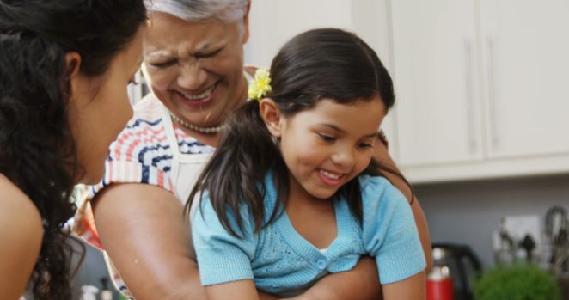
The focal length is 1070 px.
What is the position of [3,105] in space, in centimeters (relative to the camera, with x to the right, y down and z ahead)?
(-26, -4, 99)

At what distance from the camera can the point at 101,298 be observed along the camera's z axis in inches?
153

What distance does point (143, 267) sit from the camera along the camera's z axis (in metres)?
1.53

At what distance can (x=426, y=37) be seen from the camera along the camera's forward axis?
4.26 meters

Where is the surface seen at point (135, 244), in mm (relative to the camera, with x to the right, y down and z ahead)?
(-216, 137, 1545)

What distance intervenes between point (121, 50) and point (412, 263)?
0.62 meters

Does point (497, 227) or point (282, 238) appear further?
point (497, 227)

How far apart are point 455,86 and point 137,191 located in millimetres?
2783

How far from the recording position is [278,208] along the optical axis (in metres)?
1.57

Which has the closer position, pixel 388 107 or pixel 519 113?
pixel 388 107

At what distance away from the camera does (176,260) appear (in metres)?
1.55

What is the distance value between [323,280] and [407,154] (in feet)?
9.32

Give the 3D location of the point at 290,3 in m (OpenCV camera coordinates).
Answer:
(0.02, -0.58, 4.25)

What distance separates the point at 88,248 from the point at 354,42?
2731 mm

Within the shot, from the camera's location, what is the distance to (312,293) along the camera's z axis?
149 centimetres

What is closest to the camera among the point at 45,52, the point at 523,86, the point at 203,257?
the point at 45,52

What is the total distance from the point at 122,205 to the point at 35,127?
561 mm

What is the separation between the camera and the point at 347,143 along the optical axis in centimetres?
155

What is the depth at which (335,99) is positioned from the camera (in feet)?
5.09

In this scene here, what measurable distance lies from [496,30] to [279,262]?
2.79m

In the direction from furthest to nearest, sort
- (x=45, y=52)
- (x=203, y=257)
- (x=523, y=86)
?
(x=523, y=86), (x=203, y=257), (x=45, y=52)

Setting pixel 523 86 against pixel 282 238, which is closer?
pixel 282 238

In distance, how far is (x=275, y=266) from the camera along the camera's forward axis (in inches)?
60.8
